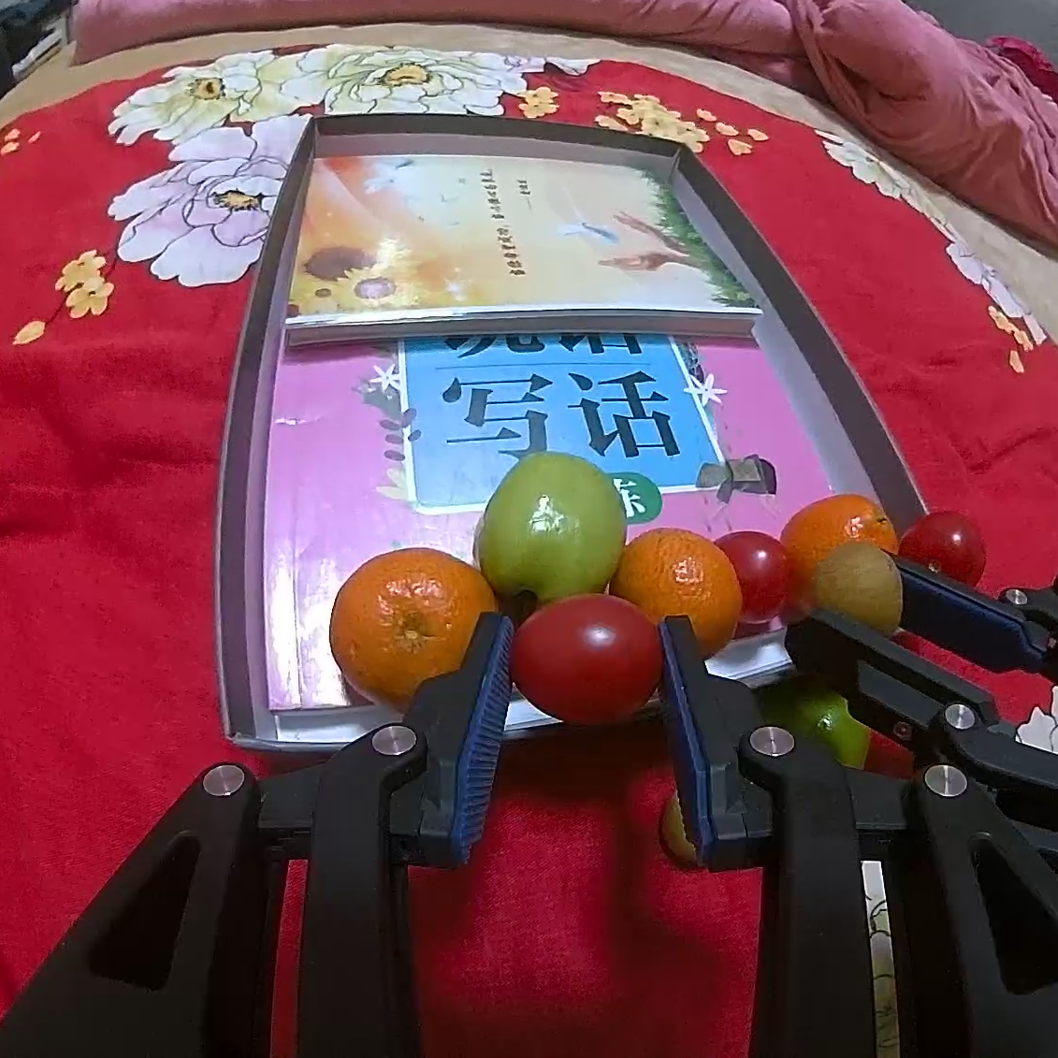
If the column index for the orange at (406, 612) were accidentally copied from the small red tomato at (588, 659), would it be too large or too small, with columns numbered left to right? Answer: too large
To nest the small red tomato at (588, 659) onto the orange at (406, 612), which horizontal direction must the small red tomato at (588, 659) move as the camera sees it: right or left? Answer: left
